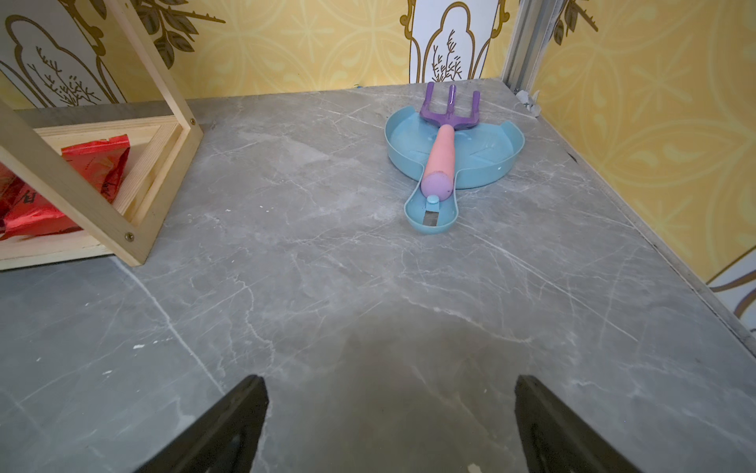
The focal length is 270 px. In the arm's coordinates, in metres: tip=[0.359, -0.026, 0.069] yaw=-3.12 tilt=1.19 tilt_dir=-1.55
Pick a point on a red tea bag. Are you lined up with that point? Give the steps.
Red tea bag: pixel (98, 158)
Spot straight below the gripper: (387, 424)
Gap right in the picture ≈ -0.242 m
Gap up in the picture ≈ 0.164 m
Picture right, in the arm's axes = (cos(yaw), sin(yaw)) = (cos(-3.12), sin(-3.12)) = (-1.000, -0.022)
Picture up, in the arm's axes = (-sin(yaw), cos(yaw)) = (0.022, -1.000)
Move = gap right · picture right + gap up · picture up = -0.242 · (-1.000, -0.022) + 0.164 · (0.022, -1.000) = (0.246, -0.159) m
Target = tip + move = (0.359, -0.026) + (0.246, -0.159) = (0.605, -0.185) m
Distance to move = √(0.246² + (-0.159)²) = 0.293 m
Lined up (within 0.02 m)? 0.293 ≥ 0.02, so no
